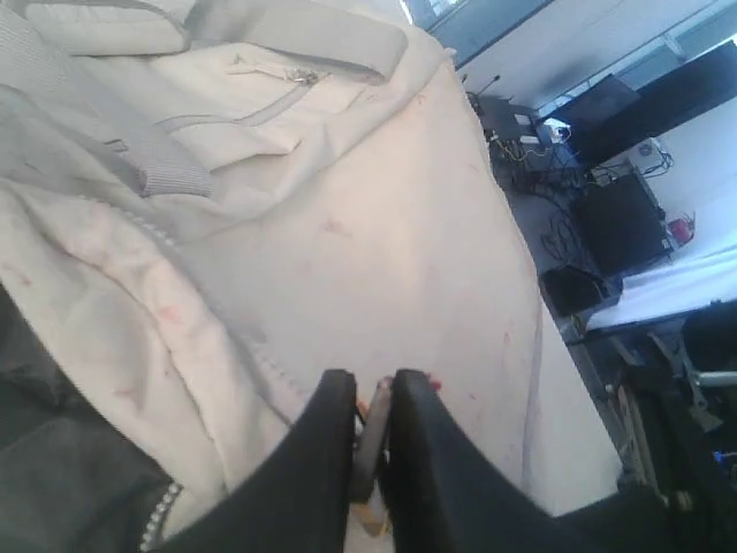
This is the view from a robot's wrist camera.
depth order the spot at column 255, row 93 vs the spot at column 546, row 423 - farther ... spot at column 546, row 423
true distance the spot at column 546, row 258 to the spot at column 617, row 269 (centimetres) ... 53
range to the spot at column 571, row 327 (centimetres) ... 244
camera depth of the spot at column 263, row 70 (centimetres) ... 42
the spot at column 617, row 269 distance from lens (centimetres) ... 284
depth to the spot at column 340, row 463 (centimetres) ... 8
camera-to-spot at column 546, row 258 distance (centimetres) ... 256
real distance the spot at column 263, row 70 to the spot at column 340, row 463 (centimetres) ... 38
